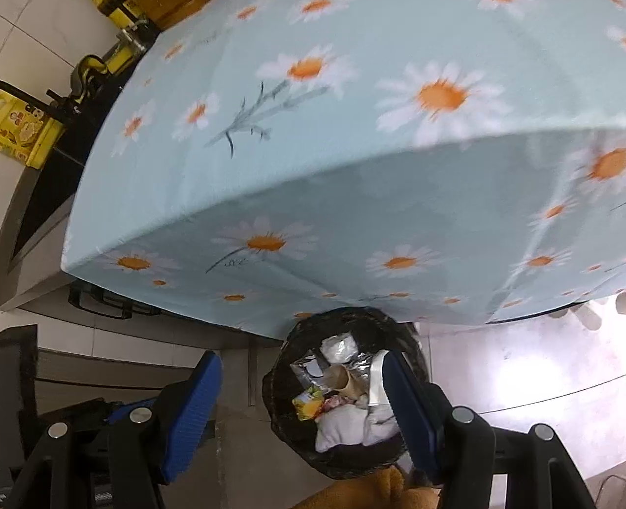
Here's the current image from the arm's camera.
Prompt: How far apart, point to point, are the surface at [78, 208] and the surface at [307, 426]?
Options: 8.7 inches | 17.6 inches | 4.3 inches
Response: 17.6 inches

Prompt: So how far away from us is the surface at [78, 208] in this picture?
Options: 14.3 inches | 5.0 inches | 8.4 inches
Response: 8.4 inches

Prompt: Estimate the distance between the camera and the surface at [247, 111].
Options: 1.4 inches | 3.6 inches | 2.3 inches | 5.8 inches
Response: 5.8 inches

Prompt: Depth to the surface at [274, 448], please.
Options: 9.2 inches | 34.9 inches | 4.7 inches | 17.9 inches
Response: 34.9 inches

Prompt: So how far away from us is the surface at [367, 372] in this picture?
Options: 17.5 inches | 5.7 inches | 8.3 inches | 12.0 inches
Response: 17.5 inches

